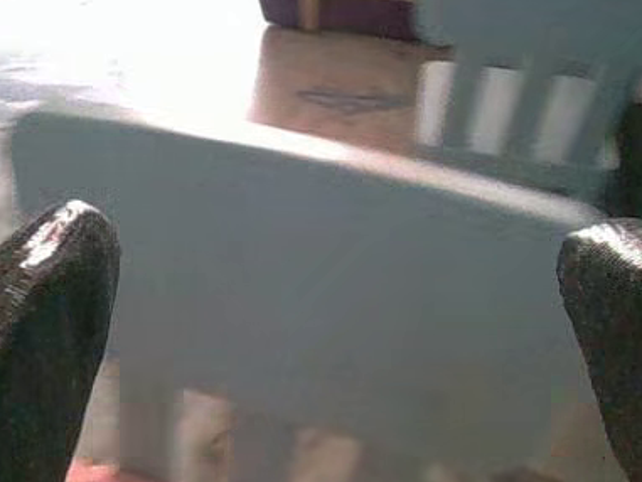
<question>depth check: point x=174, y=403 vs point x=459, y=14, which is farther</question>
<answer>Point x=459, y=14 is the more distant one.</answer>
<question>What's the distance to point x=37, y=233 from the camera position?</question>
<answer>Roughly 85 millimeters from the viewpoint.</answer>
<question>Point x=588, y=231 — depth?</question>
<answer>Maybe 98 millimeters.</answer>
<question>What distance separates point x=351, y=403 from the camera?</question>
<answer>Roughly 446 millimeters from the viewpoint.</answer>
<question>How far off is point x=10, y=383 from whoever took this picture?</question>
<answer>I'd say 66 millimeters.</answer>
<question>What distance is point x=280, y=169 from the camera at?</question>
<answer>Somewhere near 381 millimeters.</answer>
